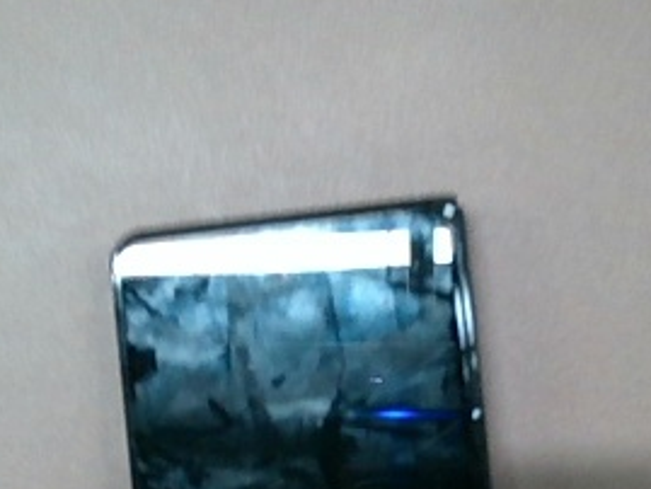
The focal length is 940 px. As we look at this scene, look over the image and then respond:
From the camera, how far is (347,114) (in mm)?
206

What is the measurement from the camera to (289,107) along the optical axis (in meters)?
0.21

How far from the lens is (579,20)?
0.670 ft

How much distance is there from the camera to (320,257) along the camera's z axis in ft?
0.64

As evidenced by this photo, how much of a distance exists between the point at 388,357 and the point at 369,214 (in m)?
0.03

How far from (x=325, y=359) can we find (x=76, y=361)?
0.184 feet

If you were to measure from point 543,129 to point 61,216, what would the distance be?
0.11 m

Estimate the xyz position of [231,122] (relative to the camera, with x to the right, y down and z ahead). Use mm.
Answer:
(-20, -26, 208)

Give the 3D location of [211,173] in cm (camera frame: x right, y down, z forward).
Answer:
(-2.5, -1.5, 20.7)

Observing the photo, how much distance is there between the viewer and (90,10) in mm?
214

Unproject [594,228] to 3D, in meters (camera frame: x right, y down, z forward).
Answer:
(0.057, -0.003, 0.198)

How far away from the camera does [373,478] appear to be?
187 millimetres

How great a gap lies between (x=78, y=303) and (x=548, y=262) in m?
0.10

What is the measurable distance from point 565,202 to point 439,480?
64 millimetres

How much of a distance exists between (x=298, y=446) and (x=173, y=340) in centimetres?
3.5

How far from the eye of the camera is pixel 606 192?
0.653 ft

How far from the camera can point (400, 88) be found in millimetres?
206

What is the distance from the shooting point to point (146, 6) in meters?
0.21
